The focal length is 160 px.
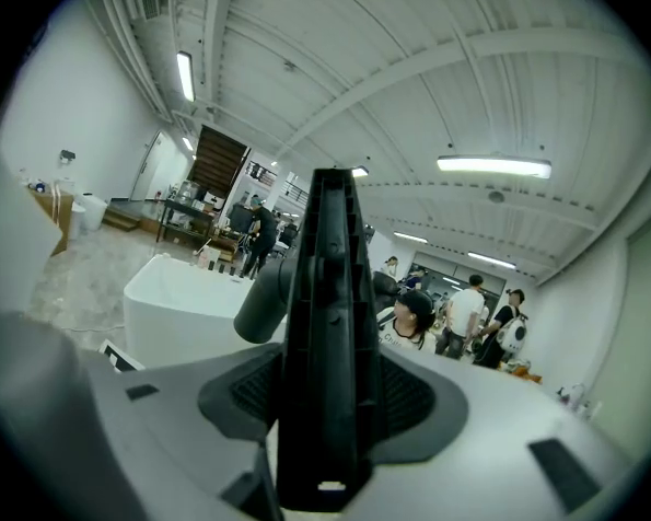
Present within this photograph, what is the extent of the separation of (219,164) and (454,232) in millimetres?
6579

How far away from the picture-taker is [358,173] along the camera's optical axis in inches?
101.65

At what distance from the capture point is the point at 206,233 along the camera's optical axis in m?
3.192

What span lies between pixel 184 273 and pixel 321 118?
2403 mm

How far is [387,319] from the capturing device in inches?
41.13

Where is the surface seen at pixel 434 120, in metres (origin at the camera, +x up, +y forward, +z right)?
(1.492, 1.229, 1.141)

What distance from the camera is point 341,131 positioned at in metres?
2.166

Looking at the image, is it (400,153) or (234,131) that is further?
(234,131)

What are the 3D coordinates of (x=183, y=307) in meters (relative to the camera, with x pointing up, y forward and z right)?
(-0.250, 0.730, -0.775)

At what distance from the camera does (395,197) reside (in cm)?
334.2

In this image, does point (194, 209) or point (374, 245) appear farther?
point (374, 245)

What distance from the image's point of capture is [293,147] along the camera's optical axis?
3079 millimetres

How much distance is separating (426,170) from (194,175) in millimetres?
5900

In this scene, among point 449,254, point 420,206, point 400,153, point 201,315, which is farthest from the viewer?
point 449,254

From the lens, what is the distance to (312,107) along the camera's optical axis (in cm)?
183.4

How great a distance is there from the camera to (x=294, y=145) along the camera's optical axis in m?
2.789

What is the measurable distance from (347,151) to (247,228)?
10.097ft

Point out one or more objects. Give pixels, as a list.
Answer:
- nozzle [330,297]
